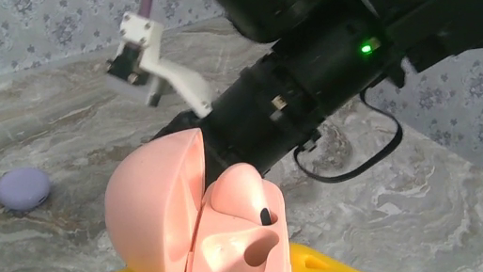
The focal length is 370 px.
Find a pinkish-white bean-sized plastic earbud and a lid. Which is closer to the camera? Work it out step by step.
Pinkish-white bean-sized plastic earbud: pixel (237, 193), depth: about 8.6 cm
Lid: pixel (153, 198), depth: about 6.4 cm
Depths: 6.4 < 8.6
Answer: lid
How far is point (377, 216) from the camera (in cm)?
48.1
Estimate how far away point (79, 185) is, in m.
0.416
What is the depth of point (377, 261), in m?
0.427
